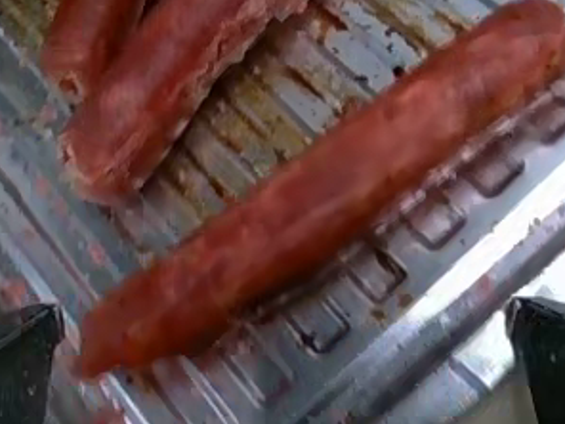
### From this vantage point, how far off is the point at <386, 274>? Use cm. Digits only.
11.6

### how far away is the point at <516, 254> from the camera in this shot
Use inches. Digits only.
4.4

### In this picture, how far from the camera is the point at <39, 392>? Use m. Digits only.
0.094

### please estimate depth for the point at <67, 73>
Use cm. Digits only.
13.6

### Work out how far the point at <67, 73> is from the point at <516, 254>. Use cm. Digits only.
8.3

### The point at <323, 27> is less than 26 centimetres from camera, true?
Yes

